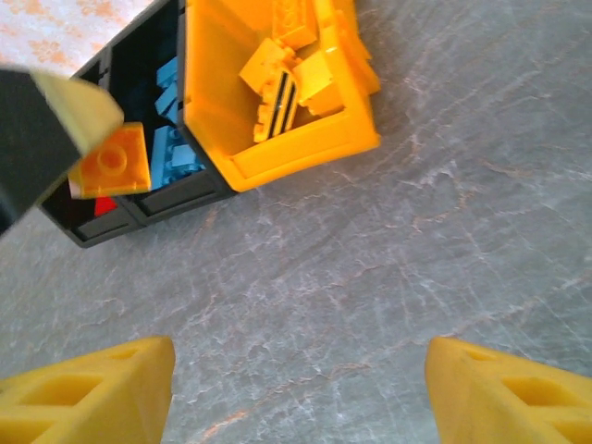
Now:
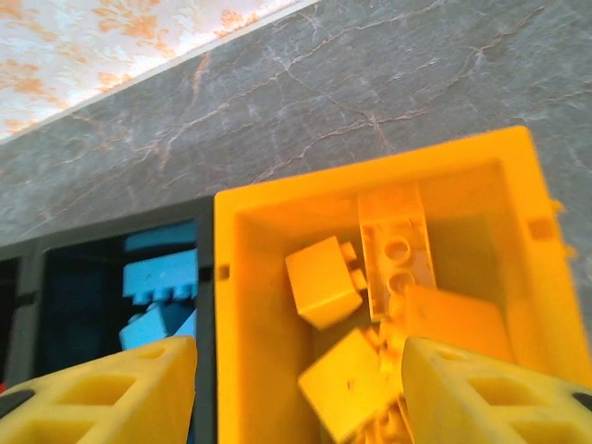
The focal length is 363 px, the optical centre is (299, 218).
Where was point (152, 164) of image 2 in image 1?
hidden
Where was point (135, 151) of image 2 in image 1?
hidden
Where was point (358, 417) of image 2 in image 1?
[265, 78]
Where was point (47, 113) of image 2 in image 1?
[115, 30]
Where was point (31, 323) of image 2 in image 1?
[106, 81]
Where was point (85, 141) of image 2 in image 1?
hidden
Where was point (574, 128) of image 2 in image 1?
out of view
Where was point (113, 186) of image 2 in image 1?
hidden
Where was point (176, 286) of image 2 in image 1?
hidden
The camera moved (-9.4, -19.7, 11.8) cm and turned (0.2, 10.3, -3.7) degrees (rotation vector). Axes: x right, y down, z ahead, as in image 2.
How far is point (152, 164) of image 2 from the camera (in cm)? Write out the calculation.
Match in image 1: hidden, so can't triangulate
Depth ≈ 28.9 cm
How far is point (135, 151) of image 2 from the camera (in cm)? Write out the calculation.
Match in image 1: hidden, so can't triangulate
Depth ≈ 30.0 cm
